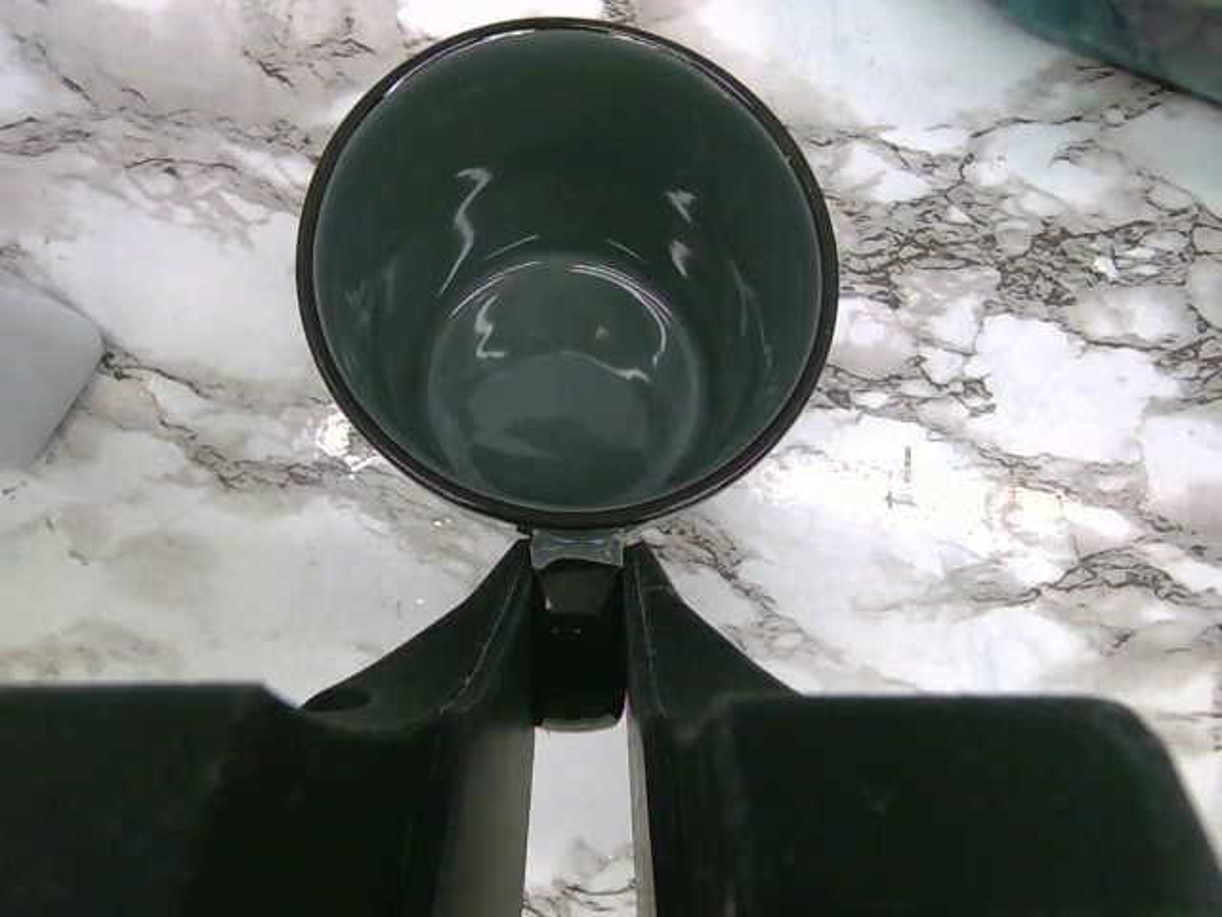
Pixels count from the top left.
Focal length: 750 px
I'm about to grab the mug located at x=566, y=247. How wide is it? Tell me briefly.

The real width of the mug located at x=566, y=247 is roughly 9.2 centimeters.

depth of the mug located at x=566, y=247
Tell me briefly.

From the lens, the mug located at x=566, y=247 is about 17.0 centimeters away.

